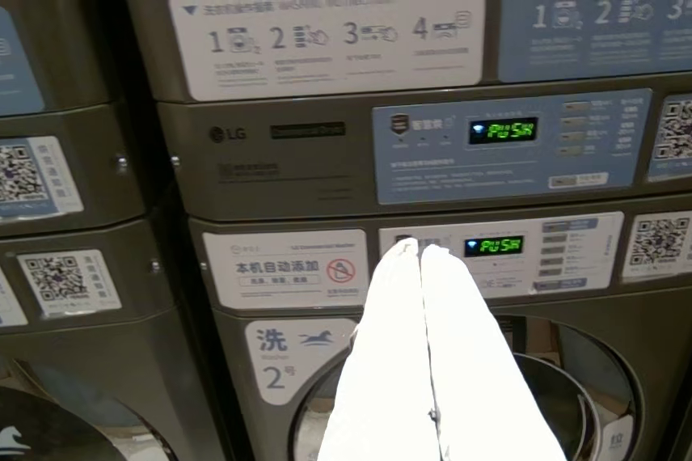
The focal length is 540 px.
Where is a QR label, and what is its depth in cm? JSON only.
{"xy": [69, 277], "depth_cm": 64.7}
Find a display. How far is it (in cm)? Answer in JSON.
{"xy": [490, 130], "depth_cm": 54.9}
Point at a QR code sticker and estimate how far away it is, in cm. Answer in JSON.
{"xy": [691, 116], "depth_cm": 55.6}
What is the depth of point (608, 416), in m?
0.809
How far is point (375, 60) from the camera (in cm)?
50.8
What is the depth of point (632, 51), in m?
0.512
